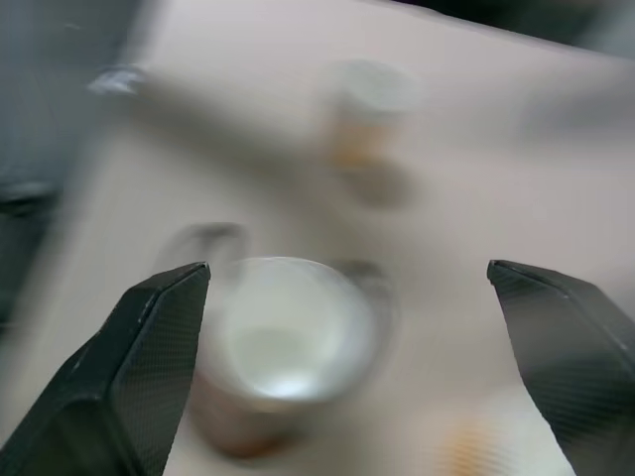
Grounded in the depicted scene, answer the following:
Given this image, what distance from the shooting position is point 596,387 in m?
0.07

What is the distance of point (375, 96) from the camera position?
13.00 inches

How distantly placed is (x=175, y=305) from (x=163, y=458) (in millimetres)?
28

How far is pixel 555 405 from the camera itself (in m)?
0.08

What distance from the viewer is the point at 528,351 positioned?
8.5 centimetres

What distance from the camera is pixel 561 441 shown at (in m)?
0.07

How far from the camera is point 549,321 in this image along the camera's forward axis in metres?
0.08

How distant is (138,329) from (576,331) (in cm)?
7.7

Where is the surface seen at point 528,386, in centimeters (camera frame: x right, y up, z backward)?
(4.7, -3.2, -8.4)

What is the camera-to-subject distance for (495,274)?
0.10 metres

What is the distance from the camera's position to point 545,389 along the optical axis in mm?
79

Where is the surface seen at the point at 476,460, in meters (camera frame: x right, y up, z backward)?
(0.106, -0.145, -0.251)

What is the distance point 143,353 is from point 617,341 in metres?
0.08

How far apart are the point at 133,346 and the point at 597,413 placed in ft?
0.26

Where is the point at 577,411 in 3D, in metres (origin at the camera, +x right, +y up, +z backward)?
(0.048, -0.031, -0.070)

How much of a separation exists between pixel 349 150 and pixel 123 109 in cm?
22.1

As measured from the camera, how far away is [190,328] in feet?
0.28

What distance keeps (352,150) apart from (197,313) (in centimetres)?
30.2
